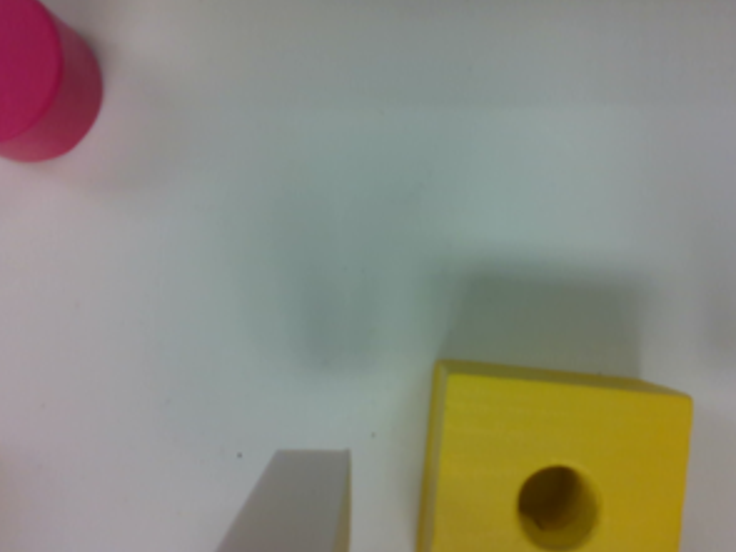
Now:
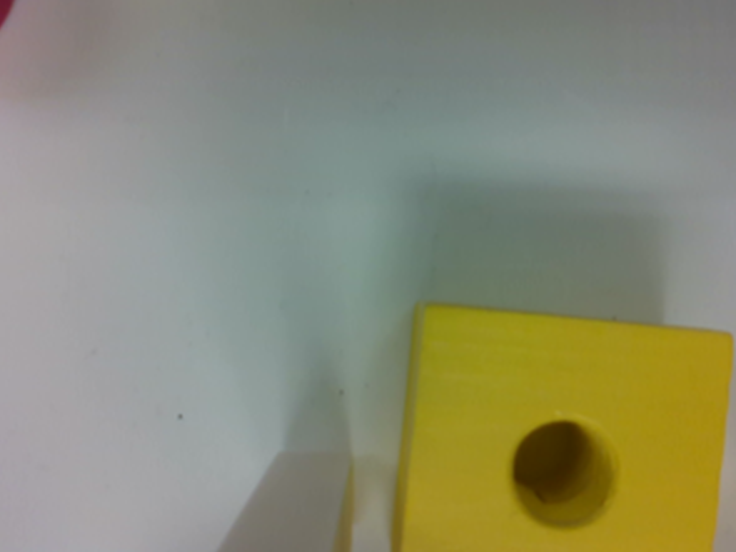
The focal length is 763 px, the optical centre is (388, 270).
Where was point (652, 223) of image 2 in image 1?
[630, 294]
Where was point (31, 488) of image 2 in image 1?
[113, 515]
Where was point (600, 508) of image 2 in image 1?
[587, 535]
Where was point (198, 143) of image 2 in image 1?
[253, 226]
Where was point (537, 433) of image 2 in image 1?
[537, 475]
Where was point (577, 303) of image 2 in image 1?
[568, 360]
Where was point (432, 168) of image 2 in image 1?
[448, 247]
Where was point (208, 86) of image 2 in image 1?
[262, 178]
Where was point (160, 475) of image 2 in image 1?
[222, 504]
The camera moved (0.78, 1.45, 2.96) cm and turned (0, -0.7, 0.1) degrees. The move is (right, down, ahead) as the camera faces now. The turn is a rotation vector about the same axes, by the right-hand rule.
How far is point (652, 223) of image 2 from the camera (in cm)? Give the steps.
Same point in image 1: (630, 294)
Lens distortion: small
Without the rotation = (630, 294) rotated by (0, 0.7, -0.1) degrees = (640, 294)
Parallax in y = 294 - 223 = 71 px
Pixels from centre = 294 - 270 = 24 px
Depth = (focal length * move down - pixels from centre * move ahead) / parallax = (763 * 1.45 - 24 * 2.96) / 71 = (1106.35 - 71.04) / 71 = 1035.31 / 71 = 14.6 cm
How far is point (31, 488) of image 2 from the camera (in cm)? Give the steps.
Same point in image 1: (113, 515)
Lens distortion: small
Without the rotation = (113, 515) rotated by (0, 0.7, -0.1) degrees = (124, 514)
Parallax in x = 124 - 31 = 93 px
Pixels from centre = 124 - 388 = -264 px
Depth = (focal length * move right - pixels from centre * move ahead) / parallax = (763 * 0.78 - (-264) * 2.96) / 93 = (595.14 - (-781.44)) / 93 = 1376.58 / 93 = 14.8 cm
